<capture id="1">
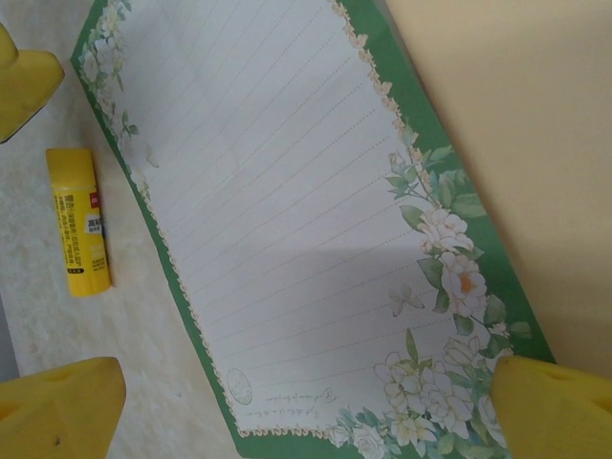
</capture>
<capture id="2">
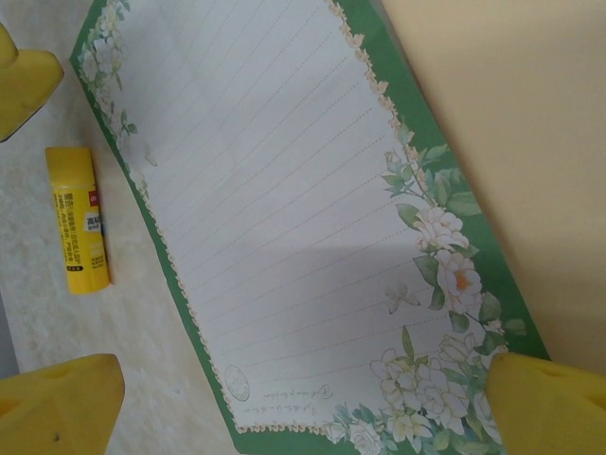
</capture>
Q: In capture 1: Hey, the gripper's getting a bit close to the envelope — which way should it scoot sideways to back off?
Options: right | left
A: left
